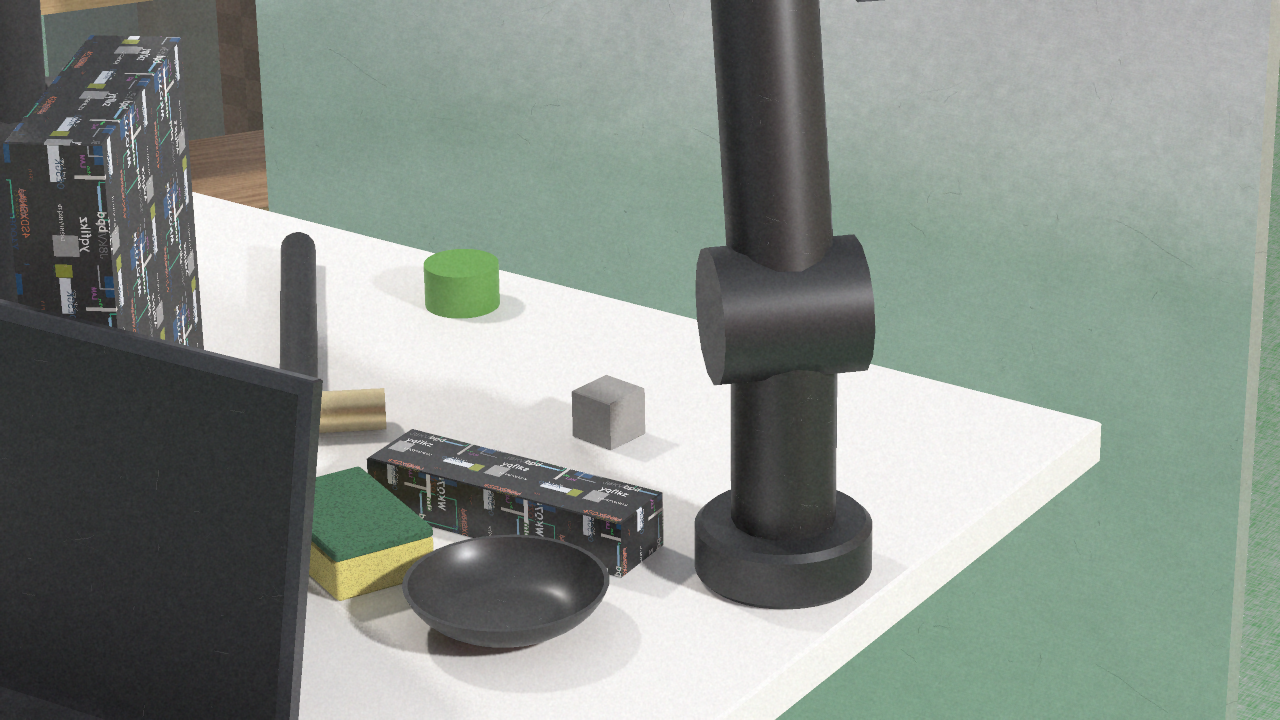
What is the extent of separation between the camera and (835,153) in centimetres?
245.6

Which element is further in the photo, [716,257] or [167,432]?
[716,257]

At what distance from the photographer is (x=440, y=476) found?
6.623ft

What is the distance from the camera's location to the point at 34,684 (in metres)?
1.83

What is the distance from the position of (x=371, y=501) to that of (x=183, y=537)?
25.1cm

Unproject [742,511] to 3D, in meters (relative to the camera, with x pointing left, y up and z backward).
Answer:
(-0.059, -0.087, -1.944)

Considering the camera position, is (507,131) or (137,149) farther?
(507,131)

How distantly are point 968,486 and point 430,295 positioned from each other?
446 millimetres

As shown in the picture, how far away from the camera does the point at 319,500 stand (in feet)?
6.56

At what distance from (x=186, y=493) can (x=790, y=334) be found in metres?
0.35

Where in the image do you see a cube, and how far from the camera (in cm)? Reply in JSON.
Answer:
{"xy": [608, 412], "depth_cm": 212.0}

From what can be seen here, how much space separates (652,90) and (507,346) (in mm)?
331

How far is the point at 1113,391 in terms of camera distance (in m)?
2.39

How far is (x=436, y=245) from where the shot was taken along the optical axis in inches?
106.73

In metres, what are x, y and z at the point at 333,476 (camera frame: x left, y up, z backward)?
(0.184, -0.070, -2.030)

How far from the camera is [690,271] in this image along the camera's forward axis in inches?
101.24

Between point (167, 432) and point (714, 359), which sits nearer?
point (167, 432)

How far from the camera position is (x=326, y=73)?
271.4 cm

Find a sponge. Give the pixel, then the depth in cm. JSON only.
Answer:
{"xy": [362, 535], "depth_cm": 195.8}
